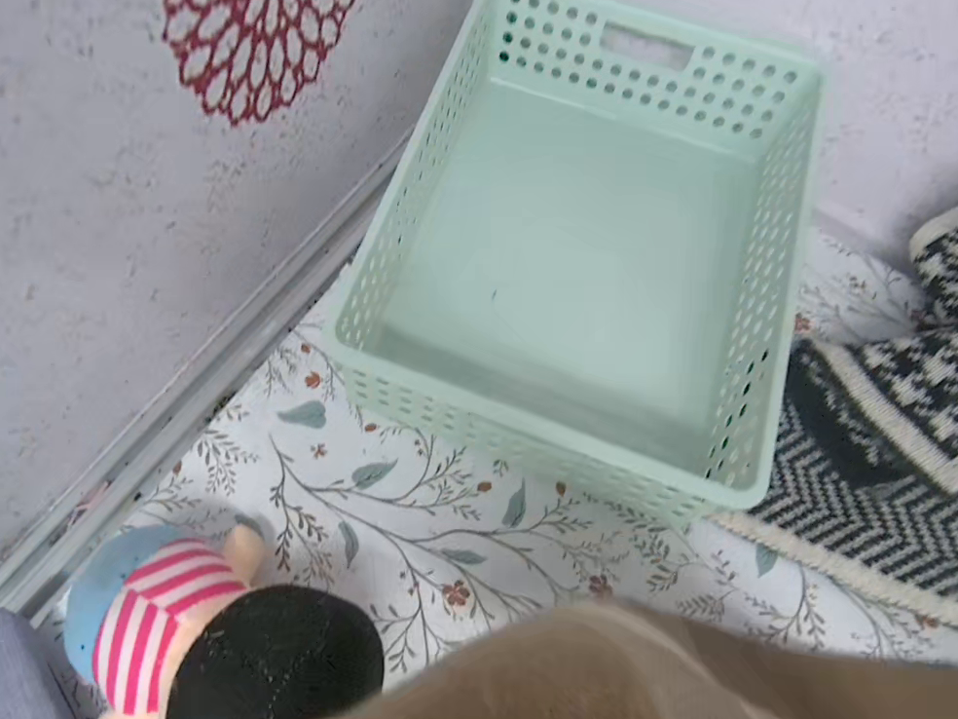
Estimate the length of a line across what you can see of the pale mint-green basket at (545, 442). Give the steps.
Actual span ≈ 34.1 cm
Edges: (522, 466), (685, 20)
Span in the image = √((685 - 522)² + (466 - 20)²) = 475 px
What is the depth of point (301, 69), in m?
0.433
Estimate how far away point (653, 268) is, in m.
0.492
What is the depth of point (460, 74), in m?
0.470
